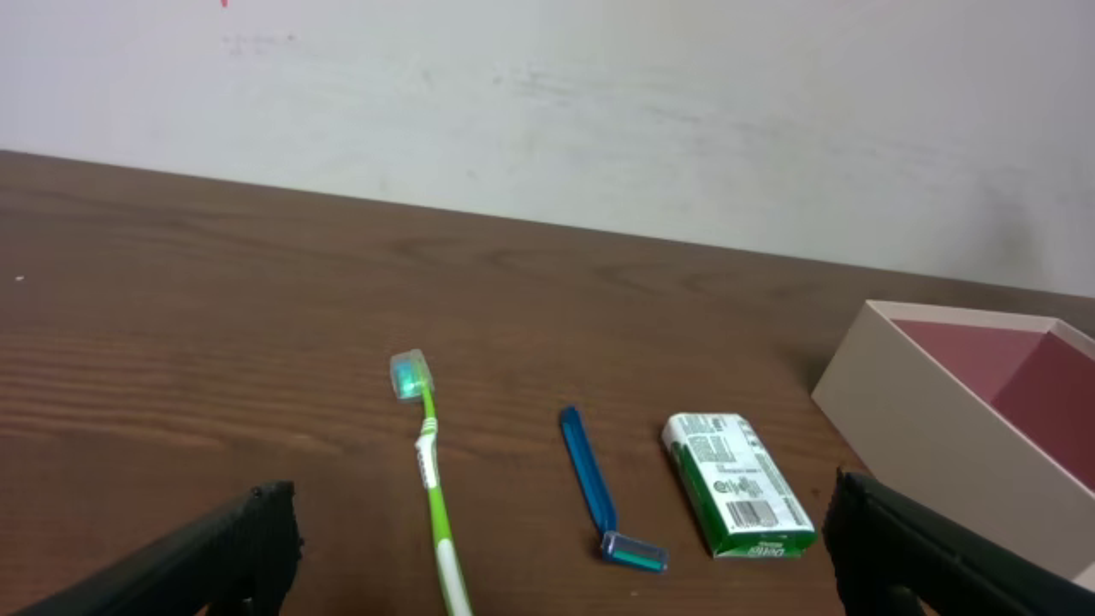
If you stood behind the camera looking the way it points, which hand would be on the side of the green packet @ x=736, y=485: right or left?
Answer: Right
If the right half of the photo were blacked out, could you still see the green packet @ x=736, y=485?
Answer: No
